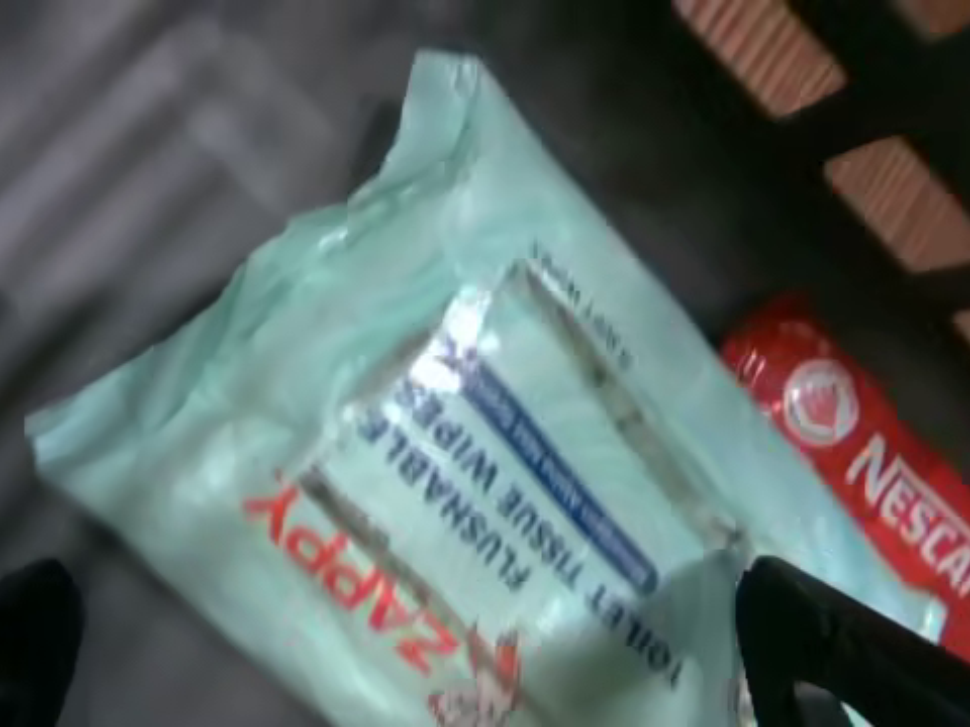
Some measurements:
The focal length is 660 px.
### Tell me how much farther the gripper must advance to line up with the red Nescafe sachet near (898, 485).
26 mm

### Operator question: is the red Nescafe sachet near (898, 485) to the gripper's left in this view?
no

